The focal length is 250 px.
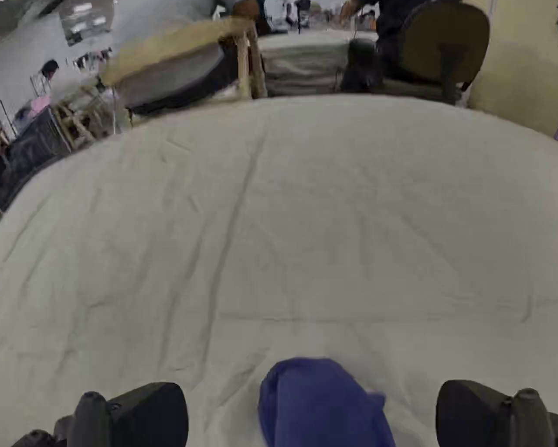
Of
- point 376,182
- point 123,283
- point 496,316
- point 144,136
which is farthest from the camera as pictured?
point 144,136

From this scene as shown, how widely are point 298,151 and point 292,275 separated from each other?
17.4cm

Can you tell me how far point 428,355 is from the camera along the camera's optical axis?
129 millimetres

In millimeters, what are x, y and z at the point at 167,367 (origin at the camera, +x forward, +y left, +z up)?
(149, 86, -99)

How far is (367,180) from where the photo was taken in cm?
25.3

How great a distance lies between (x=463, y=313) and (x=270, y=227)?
0.178 meters

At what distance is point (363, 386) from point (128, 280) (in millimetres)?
219

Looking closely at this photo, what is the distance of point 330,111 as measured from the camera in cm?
38.1

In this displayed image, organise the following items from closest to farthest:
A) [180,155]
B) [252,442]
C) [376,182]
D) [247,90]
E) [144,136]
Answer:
[252,442] < [376,182] < [180,155] < [144,136] < [247,90]

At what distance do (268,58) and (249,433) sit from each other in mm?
1588

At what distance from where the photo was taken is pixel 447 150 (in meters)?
0.289

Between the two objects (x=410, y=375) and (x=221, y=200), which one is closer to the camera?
(x=410, y=375)

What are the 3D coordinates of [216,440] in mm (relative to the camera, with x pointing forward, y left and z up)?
(112, 46, -131)

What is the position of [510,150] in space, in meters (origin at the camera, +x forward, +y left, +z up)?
(0.297, -0.393, 0.154)

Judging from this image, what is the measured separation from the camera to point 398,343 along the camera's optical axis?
5.48 inches

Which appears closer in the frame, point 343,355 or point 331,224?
point 343,355

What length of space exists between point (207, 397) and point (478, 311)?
0.211 m

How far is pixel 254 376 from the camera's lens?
140 millimetres

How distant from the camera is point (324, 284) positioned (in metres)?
0.178

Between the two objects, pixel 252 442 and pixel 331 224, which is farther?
pixel 331 224

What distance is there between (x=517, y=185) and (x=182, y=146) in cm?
49.4

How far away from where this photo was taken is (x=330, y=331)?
6.02 inches

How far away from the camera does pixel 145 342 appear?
6.46 inches
